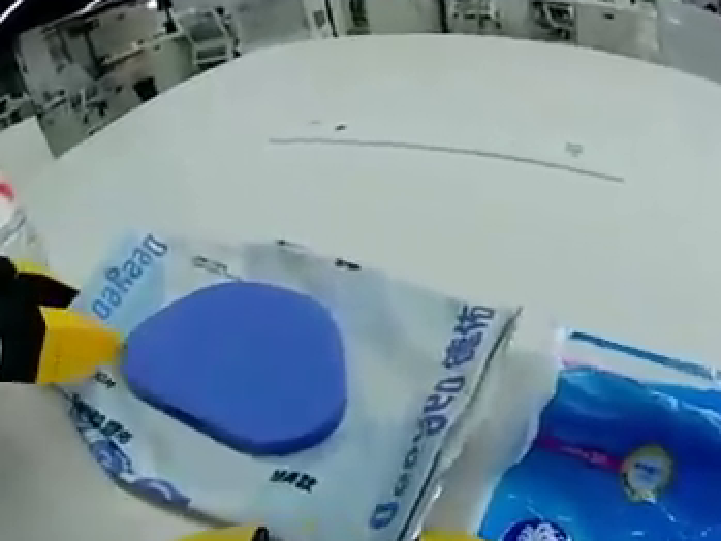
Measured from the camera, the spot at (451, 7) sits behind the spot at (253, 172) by 259 cm.
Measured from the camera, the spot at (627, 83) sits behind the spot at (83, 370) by 32 cm.
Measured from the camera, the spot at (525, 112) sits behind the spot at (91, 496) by 25 cm.
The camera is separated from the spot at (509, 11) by 343 cm.
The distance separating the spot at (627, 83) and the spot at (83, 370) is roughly 66 cm.
